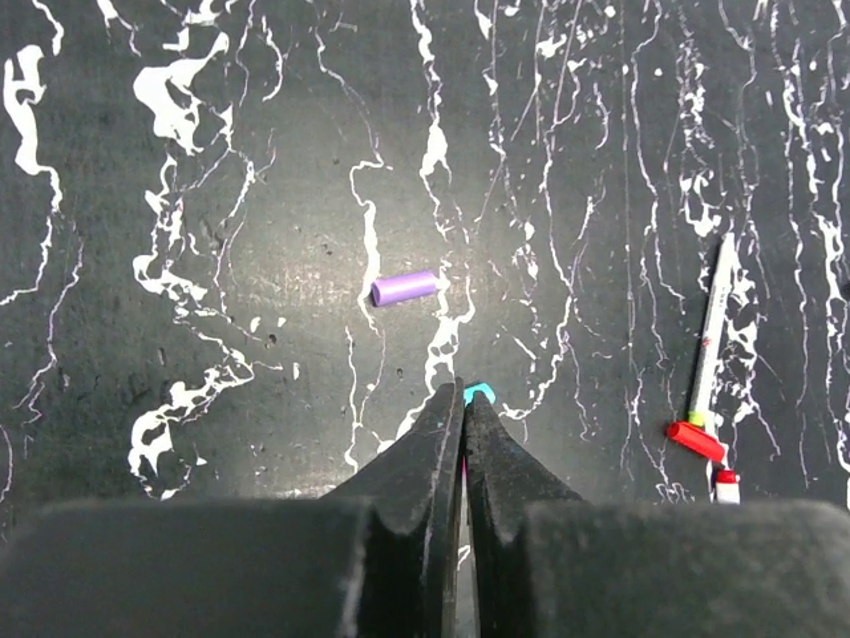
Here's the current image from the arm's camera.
Query: To tow the red cap located at column 695, row 439 closer to the centre of the photo, which side of it should the rope be tied to, left or right?
Result: left
Query: Sorting by position in the frame with the highest in the image listed first, which of the purple cap located at column 404, row 289 or the red cap located at column 695, row 439 comes first?
Result: the purple cap
Query: If the robot finishes with the red cap located at column 695, row 439 and moves on to the purple cap located at column 404, row 289, is its sideways motion in the image to the left or right?
Result: left
Query: Rejecting the object shown lower in the frame, which of the red cap located at column 695, row 439 or the purple cap located at column 404, row 289 would be chosen?
Result: the purple cap
